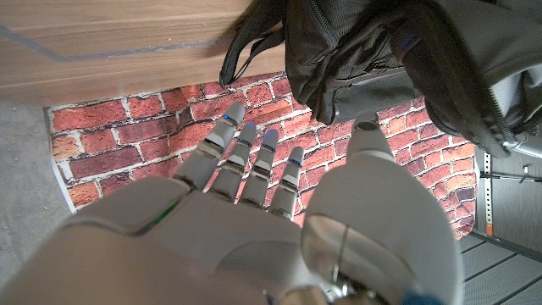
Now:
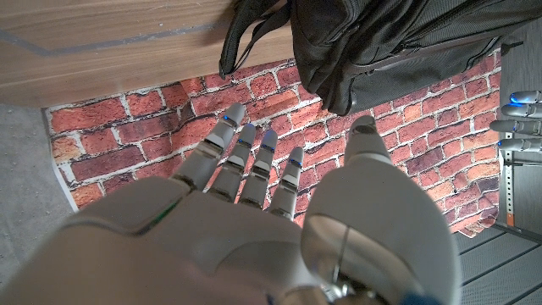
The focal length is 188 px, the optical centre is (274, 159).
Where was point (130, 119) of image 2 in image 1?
[130, 120]
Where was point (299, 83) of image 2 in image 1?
[291, 94]
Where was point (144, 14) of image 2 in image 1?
[155, 30]
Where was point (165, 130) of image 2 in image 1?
[163, 133]
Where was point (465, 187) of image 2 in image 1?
[444, 196]
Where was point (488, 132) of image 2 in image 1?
[465, 146]
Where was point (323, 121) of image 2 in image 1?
[314, 130]
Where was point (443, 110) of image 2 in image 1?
[424, 124]
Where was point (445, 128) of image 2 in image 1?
[426, 140]
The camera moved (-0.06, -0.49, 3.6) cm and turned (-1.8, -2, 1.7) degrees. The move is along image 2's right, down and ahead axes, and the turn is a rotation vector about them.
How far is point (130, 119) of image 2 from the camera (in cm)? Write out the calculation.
Same point in image 1: (130, 120)
Lens distortion: small
With the camera's turn undone = (130, 120) rotated by (1.8, 2, -1.7) degrees = (138, 119)
Disparity in x = 138 − 130 = 8 px, too small to triangulate
Depth ≈ 56.9 cm
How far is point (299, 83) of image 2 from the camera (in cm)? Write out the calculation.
Same point in image 1: (291, 94)
Lens distortion: small, but non-square pixels can throw off triangulation
Depth ≈ 64.8 cm
